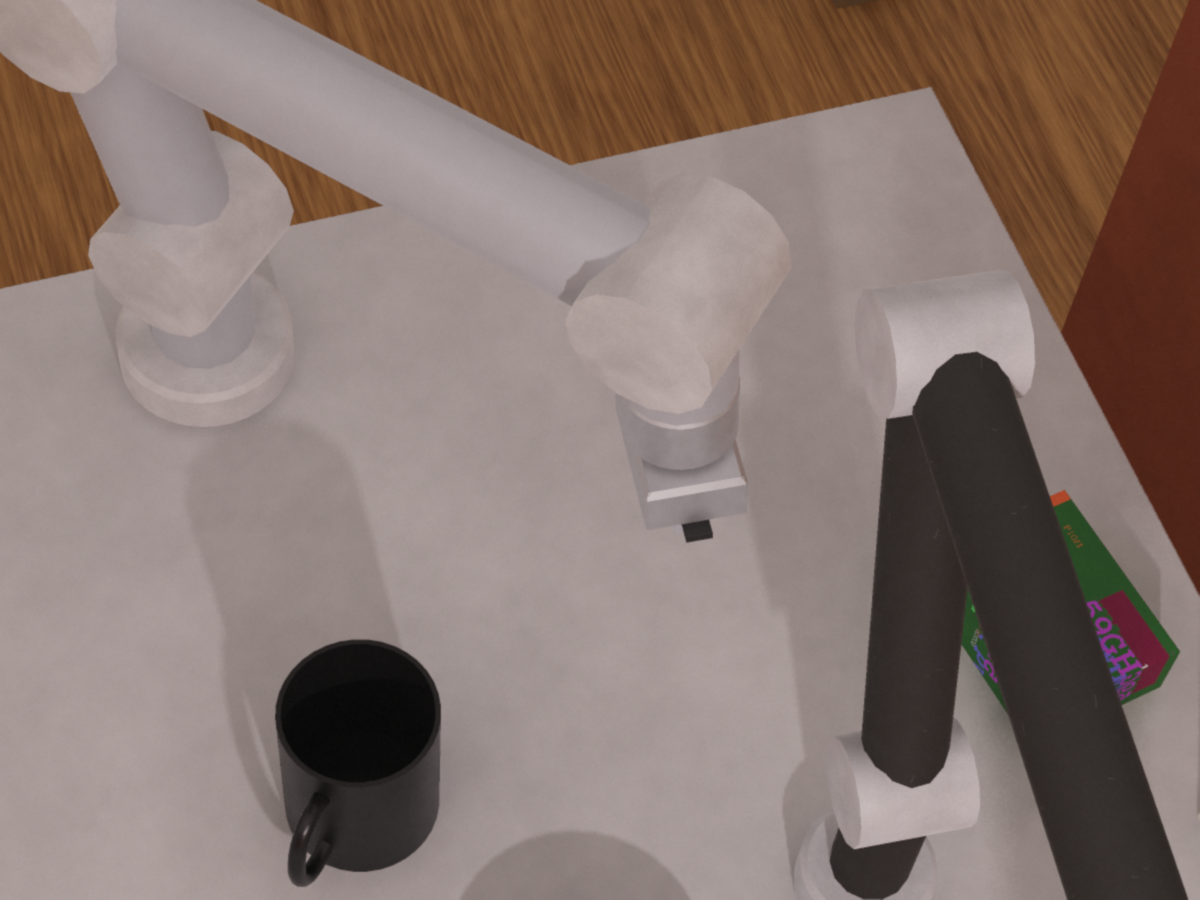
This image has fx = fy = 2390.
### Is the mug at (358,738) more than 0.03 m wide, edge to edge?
yes

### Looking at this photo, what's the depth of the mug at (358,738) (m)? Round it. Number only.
1.4

